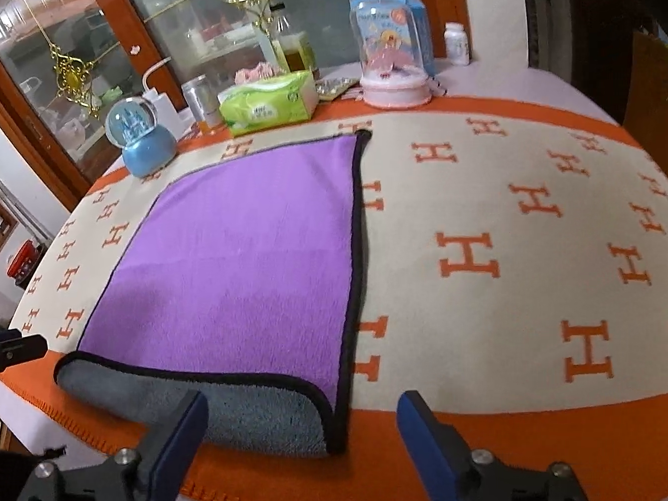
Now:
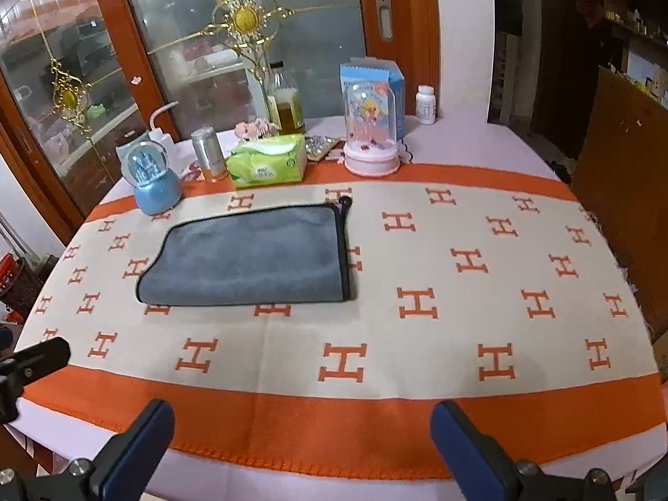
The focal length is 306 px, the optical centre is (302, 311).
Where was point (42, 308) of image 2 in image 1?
[32, 289]
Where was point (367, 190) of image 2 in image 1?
[392, 121]
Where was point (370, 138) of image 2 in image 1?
[390, 64]
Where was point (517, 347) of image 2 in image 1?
[614, 328]
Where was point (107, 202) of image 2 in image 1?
[107, 174]
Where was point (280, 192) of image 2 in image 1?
[283, 132]
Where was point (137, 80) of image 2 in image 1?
[136, 50]
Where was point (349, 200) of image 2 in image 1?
[368, 132]
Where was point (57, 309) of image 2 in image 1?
[43, 288]
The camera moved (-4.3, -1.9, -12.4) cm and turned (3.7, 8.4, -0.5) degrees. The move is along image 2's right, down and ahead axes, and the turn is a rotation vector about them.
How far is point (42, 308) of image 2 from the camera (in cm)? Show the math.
Match in image 1: (32, 289)
Lens distortion: too large to triangulate
Depth ≈ 47.2 cm
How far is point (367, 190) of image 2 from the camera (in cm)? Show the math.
Match in image 1: (392, 121)
Lens distortion: too large to triangulate
Depth ≈ 48.7 cm
